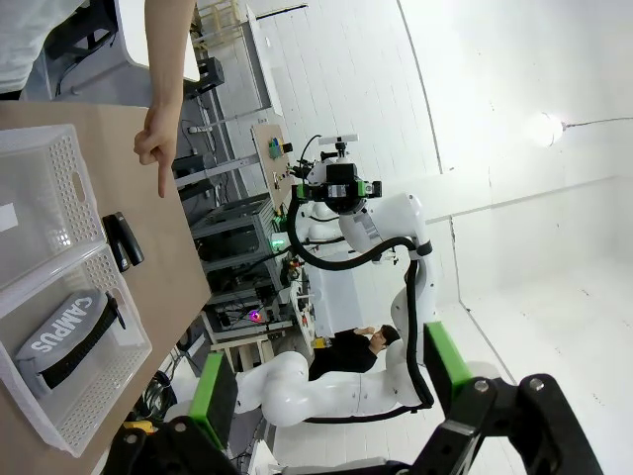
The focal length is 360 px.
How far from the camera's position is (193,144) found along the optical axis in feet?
10.345

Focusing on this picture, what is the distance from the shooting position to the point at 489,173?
3568 millimetres

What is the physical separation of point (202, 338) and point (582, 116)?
459.1cm

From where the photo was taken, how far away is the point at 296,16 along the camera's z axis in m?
3.228

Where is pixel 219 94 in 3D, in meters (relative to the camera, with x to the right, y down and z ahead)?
(-1.080, -1.626, 3.605)

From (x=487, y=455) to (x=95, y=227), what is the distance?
231.6 cm

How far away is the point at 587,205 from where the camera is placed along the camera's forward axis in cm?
350.1

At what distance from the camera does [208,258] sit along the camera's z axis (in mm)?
2819

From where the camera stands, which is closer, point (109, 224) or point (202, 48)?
point (109, 224)

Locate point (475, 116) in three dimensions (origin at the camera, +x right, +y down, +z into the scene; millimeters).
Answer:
(1665, -1340, 3387)

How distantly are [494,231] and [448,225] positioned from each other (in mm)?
570

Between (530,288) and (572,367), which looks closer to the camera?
(572,367)

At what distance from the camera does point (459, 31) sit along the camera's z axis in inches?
121.92

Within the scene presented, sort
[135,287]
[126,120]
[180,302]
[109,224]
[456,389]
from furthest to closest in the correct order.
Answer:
[180,302], [126,120], [135,287], [109,224], [456,389]

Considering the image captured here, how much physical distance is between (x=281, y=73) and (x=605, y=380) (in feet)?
13.598

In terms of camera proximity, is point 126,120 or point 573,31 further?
point 573,31

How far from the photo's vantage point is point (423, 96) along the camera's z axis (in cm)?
339.0

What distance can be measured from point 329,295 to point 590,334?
2503 mm

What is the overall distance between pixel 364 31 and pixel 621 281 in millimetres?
3965

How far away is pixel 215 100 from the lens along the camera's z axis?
3.611 meters

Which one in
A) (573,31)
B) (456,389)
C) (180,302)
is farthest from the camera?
(573,31)

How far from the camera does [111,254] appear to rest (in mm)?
543

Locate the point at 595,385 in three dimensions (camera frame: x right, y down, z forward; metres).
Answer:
(2.170, 1.110, 2.033)
